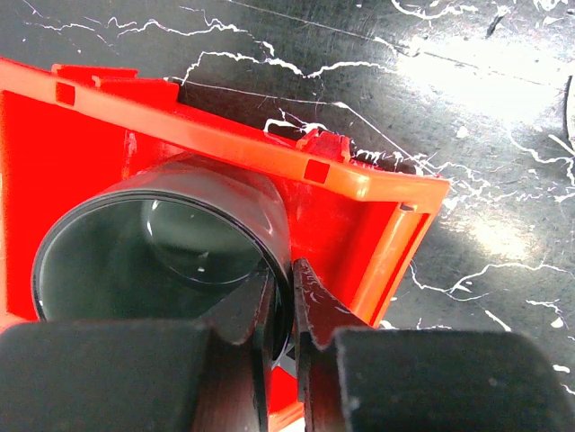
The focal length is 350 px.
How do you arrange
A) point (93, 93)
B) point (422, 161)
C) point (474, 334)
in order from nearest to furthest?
point (474, 334), point (93, 93), point (422, 161)

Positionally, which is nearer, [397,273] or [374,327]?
[374,327]

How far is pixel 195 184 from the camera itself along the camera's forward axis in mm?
119

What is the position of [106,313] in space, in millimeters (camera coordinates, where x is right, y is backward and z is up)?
(-77, -147, -40)

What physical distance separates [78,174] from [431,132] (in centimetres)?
17.7

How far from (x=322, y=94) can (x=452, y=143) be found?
0.229 ft

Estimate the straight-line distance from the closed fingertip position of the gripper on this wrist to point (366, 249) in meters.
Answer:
0.042

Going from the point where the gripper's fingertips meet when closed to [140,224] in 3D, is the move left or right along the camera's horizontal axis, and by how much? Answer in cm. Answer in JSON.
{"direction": "left", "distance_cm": 6.7}

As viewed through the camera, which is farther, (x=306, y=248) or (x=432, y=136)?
(x=306, y=248)

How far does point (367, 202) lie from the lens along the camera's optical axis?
0.593 feet

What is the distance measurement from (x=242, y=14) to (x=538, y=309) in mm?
226

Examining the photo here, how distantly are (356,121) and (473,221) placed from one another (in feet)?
0.270

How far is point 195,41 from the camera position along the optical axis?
178 mm

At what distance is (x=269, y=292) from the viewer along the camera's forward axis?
0.347 feet

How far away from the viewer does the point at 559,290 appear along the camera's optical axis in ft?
0.628

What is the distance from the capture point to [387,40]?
0.534ft

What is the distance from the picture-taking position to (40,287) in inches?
4.83

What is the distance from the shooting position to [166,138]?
117 mm

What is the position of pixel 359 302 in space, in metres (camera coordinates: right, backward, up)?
(0.033, -0.164, -0.039)

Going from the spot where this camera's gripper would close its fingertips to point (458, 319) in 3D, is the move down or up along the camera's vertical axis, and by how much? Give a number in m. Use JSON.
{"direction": "down", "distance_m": 0.041}

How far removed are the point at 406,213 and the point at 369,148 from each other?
0.052 meters

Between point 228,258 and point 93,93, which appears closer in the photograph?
point 93,93

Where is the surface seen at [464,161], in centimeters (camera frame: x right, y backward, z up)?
(8.9, -17.6, 2.9)

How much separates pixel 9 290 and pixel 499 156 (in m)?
0.240

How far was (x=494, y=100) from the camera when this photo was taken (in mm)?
164

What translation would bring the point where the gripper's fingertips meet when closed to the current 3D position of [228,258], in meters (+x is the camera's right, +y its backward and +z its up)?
(-0.029, -0.034, -0.001)

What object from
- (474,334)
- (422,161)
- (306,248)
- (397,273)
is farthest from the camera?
(306,248)
